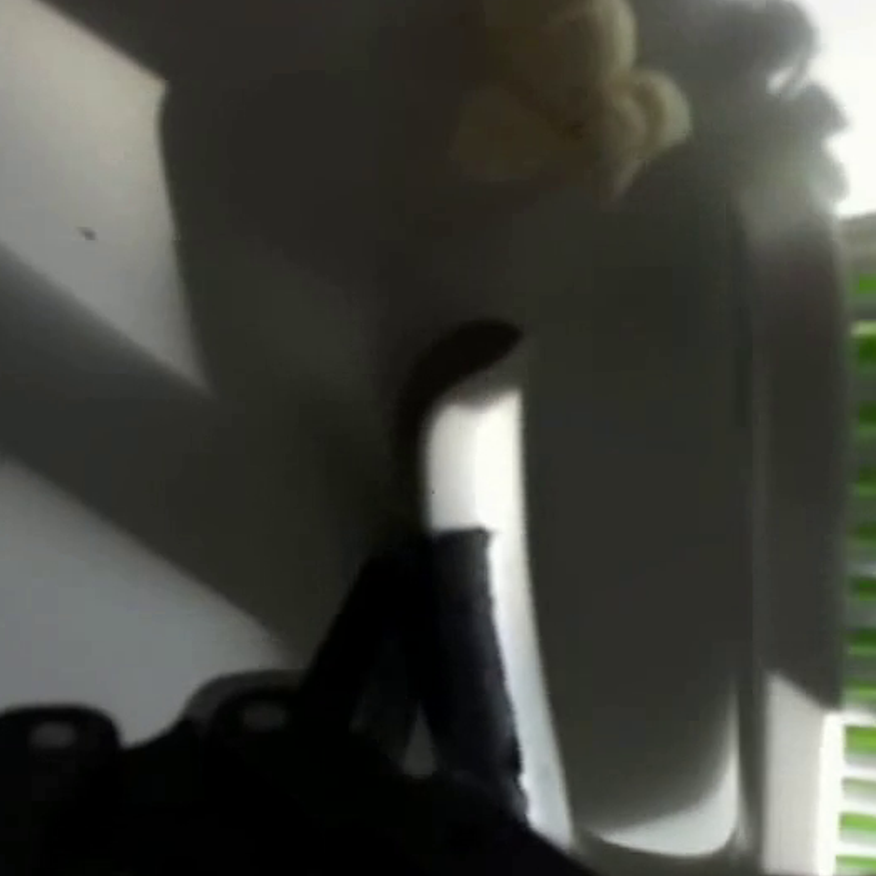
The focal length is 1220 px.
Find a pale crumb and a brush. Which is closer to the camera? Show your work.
Pale crumb: pixel (574, 82), depth ≈ 12.7 cm
Brush: pixel (648, 534), depth ≈ 15.4 cm
Compare the depths: 12.7 < 15.4
Answer: pale crumb
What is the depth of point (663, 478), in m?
0.151
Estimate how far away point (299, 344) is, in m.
0.143
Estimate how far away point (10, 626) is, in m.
0.155
